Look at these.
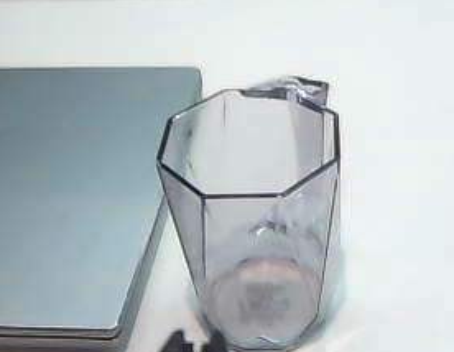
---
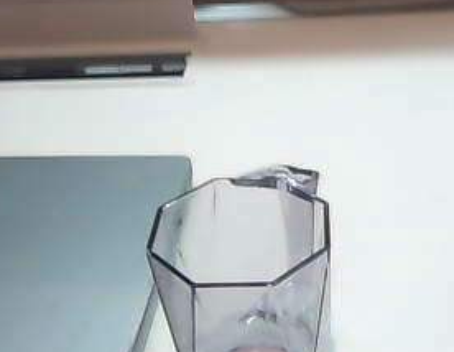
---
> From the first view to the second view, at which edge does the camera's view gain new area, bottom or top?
top
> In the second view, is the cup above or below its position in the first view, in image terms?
below
